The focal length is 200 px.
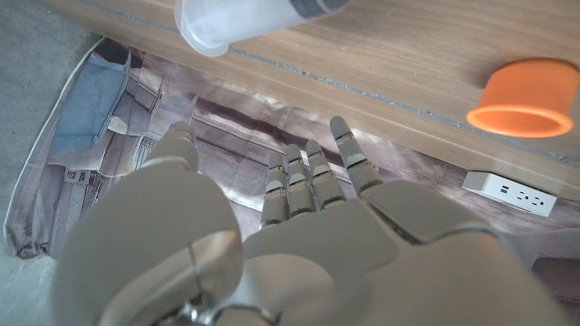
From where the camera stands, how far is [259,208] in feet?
1.899

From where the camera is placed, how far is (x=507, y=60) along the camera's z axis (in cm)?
15.9

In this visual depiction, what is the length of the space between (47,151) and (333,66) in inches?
40.61

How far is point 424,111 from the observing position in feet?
0.995

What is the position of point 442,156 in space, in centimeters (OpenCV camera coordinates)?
(38.7, -2.8, 49.5)

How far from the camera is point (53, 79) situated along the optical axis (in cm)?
72.2

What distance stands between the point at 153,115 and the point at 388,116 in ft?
2.430

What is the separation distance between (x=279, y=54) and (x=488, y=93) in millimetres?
252

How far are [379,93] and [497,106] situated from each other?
0.535 ft

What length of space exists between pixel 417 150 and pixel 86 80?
3.667 feet

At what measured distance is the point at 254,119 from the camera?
62.0cm

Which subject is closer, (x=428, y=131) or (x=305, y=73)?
(x=305, y=73)

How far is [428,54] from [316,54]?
0.129 metres

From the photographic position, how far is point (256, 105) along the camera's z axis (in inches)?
24.78

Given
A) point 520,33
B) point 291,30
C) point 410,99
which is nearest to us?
point 520,33

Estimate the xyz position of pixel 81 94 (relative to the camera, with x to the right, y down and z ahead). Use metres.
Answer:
(-0.734, -0.244, 0.724)

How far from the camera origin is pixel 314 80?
1.165 feet

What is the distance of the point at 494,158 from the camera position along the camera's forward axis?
1.219ft

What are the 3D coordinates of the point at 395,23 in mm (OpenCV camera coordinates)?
(92, -112, 168)

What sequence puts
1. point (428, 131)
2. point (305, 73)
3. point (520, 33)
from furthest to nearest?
1. point (428, 131)
2. point (305, 73)
3. point (520, 33)

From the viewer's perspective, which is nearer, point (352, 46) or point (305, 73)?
point (352, 46)

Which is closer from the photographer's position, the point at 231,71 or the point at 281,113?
the point at 231,71

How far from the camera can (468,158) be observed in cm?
43.5
